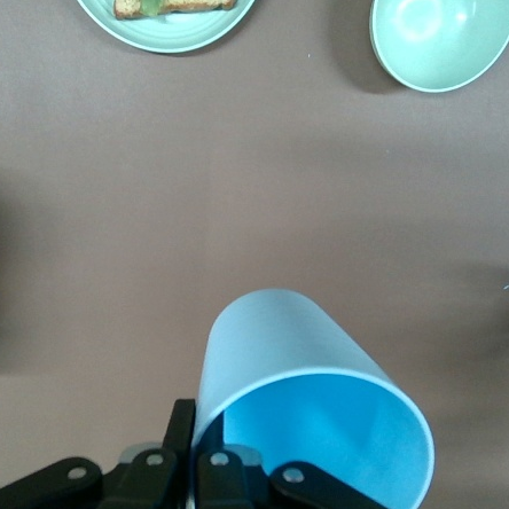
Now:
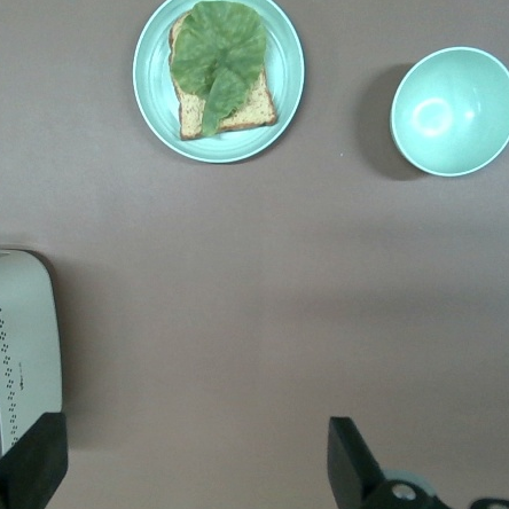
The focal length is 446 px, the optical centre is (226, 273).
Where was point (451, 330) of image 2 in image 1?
[404, 265]
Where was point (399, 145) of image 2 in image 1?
[377, 48]
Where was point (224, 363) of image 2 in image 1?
[162, 290]
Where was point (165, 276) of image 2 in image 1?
[96, 189]
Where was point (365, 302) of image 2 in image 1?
[319, 230]
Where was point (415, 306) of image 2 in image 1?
[371, 237]
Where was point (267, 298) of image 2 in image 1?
[213, 220]
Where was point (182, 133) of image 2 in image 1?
[117, 9]
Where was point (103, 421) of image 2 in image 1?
[28, 346]
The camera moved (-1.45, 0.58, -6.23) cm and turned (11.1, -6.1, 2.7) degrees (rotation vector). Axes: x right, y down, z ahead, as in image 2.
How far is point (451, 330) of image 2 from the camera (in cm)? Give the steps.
Match in image 1: (404, 265)
Lens distortion: small
With the camera's turn undone = (404, 265) rotated by (-11.1, 6.1, -2.7) degrees = (466, 344)
Shift in x = 466 - 451 = 15 px
Pixels from centre = 466 - 226 = 240 px
Depth = (focal length · move right - pixels from centre · move ahead) / shift = (446 · (-1.45) - 240 · (-6.23)) / 15 = (-646.7 - (-1495.2)) / 15 = 848.5 / 15 = 56.6 cm
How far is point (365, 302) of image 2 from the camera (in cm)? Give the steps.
Match in image 1: (319, 230)
Lens distortion: small
With the camera's turn undone = (319, 230) rotated by (-11.1, 6.1, -2.7) degrees = (370, 311)
Shift in y = 311 - 302 = 9 px, too small to triangulate
Depth ≈ 57.6 cm
